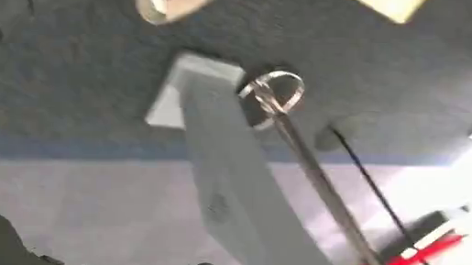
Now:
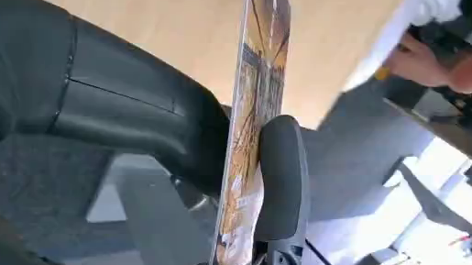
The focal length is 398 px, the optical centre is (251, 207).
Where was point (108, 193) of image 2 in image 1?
[170, 96]
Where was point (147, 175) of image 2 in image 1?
[210, 82]
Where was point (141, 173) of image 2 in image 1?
[205, 79]
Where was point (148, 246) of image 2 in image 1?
[201, 156]
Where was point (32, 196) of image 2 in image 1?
[93, 88]
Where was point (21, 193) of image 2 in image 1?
[83, 82]
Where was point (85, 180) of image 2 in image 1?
[147, 78]
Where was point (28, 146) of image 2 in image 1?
[91, 31]
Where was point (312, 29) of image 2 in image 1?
out of view
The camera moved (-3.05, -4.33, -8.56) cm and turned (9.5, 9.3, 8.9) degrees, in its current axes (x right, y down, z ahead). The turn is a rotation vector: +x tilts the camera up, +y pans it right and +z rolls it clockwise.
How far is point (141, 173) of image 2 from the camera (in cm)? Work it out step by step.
Same point in image 1: (205, 79)
Lens distortion: small
With the camera's turn undone = (205, 79) rotated by (-9.5, -9.3, -8.9) degrees = (126, 159)
Parallax in x = 126 - 141 = -15 px
Pixels from centre = 126 - 251 = -125 px
Depth = (focal length * move right - pixels from centre * move ahead) / parallax = (398 * (-3.05) - (-125) * (-8.56)) / (-15) = (-1213.9 - 1070) / (-15) = -2283.9 / (-15) = 152.3 cm
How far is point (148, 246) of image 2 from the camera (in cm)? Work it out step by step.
Same point in image 1: (201, 156)
Lens distortion: small
With the camera's turn undone = (201, 156) rotated by (-9.5, -9.3, -8.9) degrees = (132, 235)
Parallax in x = 132 - 148 = -16 px
Pixels from centre = 132 - 251 = -119 px
Depth = (focal length * move right - pixels from centre * move ahead) / parallax = (398 * (-3.05) - (-119) * (-8.56)) / (-16) = (-1213.9 - 1018.64) / (-16) = -2232.54 / (-16) = 139.5 cm
